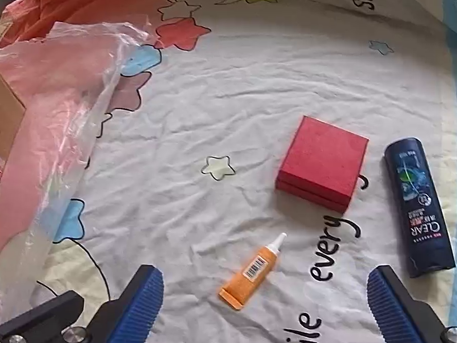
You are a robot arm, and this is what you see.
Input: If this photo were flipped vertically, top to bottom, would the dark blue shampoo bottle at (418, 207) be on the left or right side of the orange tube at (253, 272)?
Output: right
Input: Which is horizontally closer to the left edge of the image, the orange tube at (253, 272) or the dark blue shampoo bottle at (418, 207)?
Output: the orange tube
